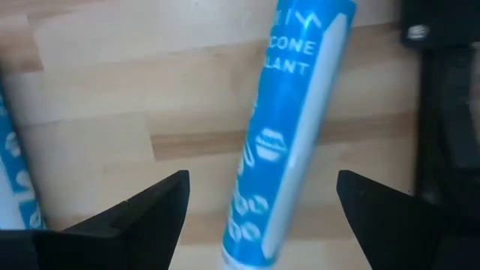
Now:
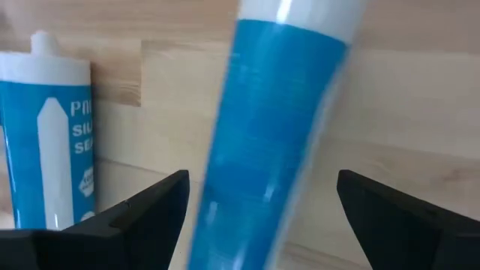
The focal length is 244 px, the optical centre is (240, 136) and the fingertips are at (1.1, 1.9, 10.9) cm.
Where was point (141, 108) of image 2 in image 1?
[44, 71]
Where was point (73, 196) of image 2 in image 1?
[4, 162]
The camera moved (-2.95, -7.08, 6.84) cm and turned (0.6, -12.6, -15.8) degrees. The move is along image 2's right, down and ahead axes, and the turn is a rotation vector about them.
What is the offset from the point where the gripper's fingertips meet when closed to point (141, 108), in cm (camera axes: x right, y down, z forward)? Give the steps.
Same point in image 1: (44, 71)
Lens distortion: small
Corrected for the turn = (44, 71) rotated by (-0.6, 12.6, 15.8) degrees = (140, 44)
Disparity in y = 44 − 108 = -64 px
Pixels from centre = 44 − 136 = -92 px
Depth = (focal length × move down − pixels from centre × move ahead) ÷ disparity = (244 × (-7.08) − (-92) × 6.84) ÷ (-64) = (-1727.52 − (-629.28)) ÷ (-64) = -1098.24 ÷ (-64) = 17.2 cm
Right of the camera = (x − centre x) × depth ÷ focal length = (141 − 240) × 17.2 ÷ 244 = -7.0 cm
Down from the camera = (y − centre y) × depth ÷ focal length = (108 − 136) × 17.2 ÷ 244 = -2.0 cm
Offset = (right, down, depth) − fingertips = (-7.0, -2.0, 17.2) − (1.1, 1.9, 10.9) = (-8.1, -3.9, 6.3) cm
Between the fingers? no
